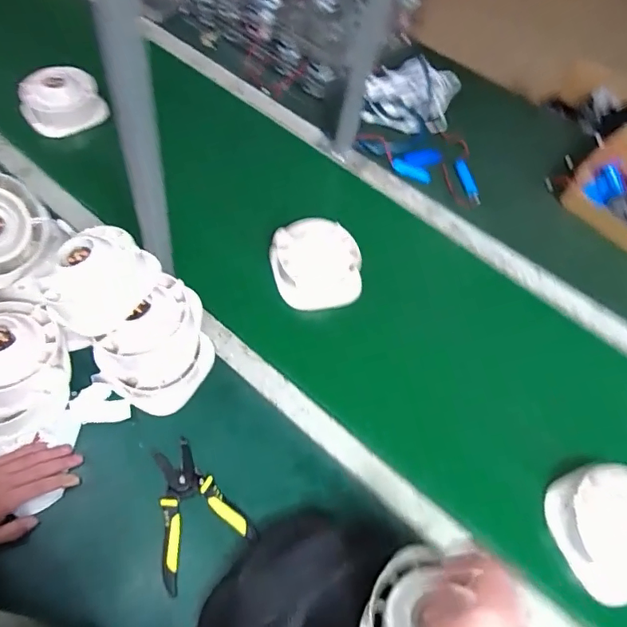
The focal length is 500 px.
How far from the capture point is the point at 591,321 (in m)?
0.85

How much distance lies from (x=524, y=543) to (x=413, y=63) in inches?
34.98

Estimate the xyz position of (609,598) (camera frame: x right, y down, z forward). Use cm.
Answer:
(34.4, 33.1, 64.5)

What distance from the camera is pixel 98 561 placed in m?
0.58

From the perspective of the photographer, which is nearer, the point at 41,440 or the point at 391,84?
the point at 41,440

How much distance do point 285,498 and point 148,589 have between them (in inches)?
7.16

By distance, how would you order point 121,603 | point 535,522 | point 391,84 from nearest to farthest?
point 121,603
point 535,522
point 391,84

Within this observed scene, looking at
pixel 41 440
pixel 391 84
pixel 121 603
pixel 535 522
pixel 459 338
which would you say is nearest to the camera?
pixel 121 603

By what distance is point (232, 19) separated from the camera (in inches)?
38.59

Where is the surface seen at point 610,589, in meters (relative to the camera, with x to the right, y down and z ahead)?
(0.344, 0.320, 0.643)

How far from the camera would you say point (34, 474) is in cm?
59.7

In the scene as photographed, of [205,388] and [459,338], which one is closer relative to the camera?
[205,388]

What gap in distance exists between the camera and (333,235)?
0.79 meters

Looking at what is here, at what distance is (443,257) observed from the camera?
0.87 m

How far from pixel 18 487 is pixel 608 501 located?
0.72 m

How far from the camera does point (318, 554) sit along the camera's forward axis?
22.75 inches

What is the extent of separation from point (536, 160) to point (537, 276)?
306mm

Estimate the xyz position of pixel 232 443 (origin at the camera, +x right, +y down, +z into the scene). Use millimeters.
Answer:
(-108, 170, 671)

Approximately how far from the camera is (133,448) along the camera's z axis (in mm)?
648

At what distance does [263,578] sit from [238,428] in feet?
0.60

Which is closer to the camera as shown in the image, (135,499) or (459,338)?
(135,499)

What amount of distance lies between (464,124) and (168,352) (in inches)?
30.94

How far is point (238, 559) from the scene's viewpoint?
0.60 meters
